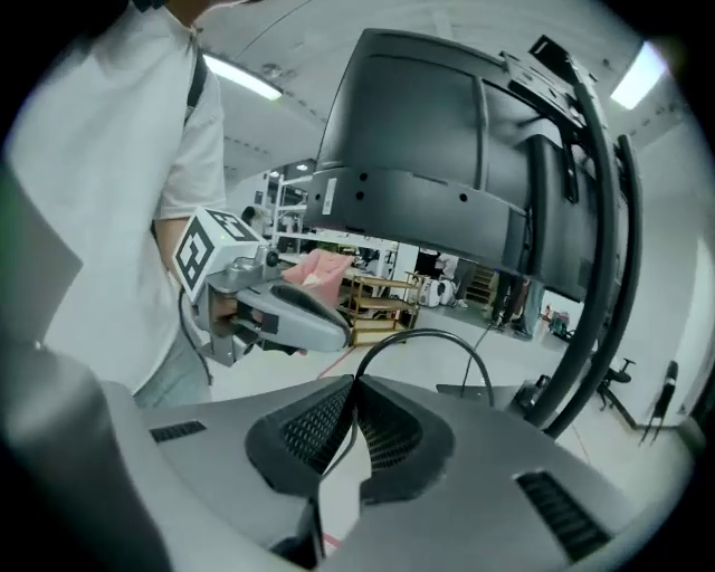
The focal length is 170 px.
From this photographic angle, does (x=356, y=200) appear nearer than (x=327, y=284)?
Yes

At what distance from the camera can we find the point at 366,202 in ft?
0.754

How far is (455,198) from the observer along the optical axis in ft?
0.665

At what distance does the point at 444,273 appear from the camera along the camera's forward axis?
3487 mm

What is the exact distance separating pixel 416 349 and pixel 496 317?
1357 millimetres

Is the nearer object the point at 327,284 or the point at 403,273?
the point at 327,284

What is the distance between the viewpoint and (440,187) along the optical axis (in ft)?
0.668

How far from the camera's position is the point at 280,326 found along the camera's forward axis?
14.2 centimetres

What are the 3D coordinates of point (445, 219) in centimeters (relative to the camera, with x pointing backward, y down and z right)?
(-21.0, -10.1, 12.3)

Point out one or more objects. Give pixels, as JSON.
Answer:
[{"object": "cable", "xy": [431, 334]}]

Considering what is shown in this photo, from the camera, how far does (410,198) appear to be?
0.213 metres

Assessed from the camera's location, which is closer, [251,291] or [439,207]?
[251,291]

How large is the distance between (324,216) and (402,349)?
178.8cm

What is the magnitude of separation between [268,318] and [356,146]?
29.1 centimetres

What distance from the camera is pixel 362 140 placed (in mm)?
226

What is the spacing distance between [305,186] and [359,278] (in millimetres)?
1937

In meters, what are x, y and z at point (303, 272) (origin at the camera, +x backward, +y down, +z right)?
(-1.900, -0.226, -0.634)

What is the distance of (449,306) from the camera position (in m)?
2.683
